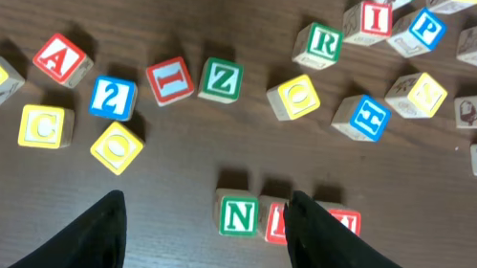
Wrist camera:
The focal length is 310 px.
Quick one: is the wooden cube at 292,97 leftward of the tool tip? No.
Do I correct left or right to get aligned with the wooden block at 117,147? Left.
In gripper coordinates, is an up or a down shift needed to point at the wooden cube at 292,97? Down.
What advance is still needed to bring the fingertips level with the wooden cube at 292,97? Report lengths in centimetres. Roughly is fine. 16 centimetres.
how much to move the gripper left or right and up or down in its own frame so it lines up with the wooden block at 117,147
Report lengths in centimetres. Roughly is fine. Left 6 centimetres; down 6 centimetres.
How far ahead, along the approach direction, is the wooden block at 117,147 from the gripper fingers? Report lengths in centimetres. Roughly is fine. 12 centimetres.
